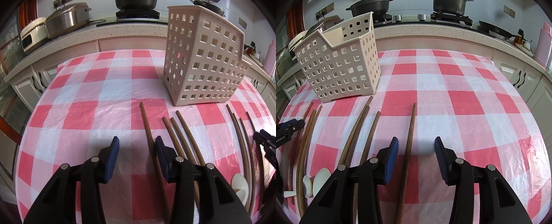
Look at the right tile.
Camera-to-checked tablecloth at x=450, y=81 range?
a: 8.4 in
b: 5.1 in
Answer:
a
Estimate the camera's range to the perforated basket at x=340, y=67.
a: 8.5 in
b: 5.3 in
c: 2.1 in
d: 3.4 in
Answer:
b
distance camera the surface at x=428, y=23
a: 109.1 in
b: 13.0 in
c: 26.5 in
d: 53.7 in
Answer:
b
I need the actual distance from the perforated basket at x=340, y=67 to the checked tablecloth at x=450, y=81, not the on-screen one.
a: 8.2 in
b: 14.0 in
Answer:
a
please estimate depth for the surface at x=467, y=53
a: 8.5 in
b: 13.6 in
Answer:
b
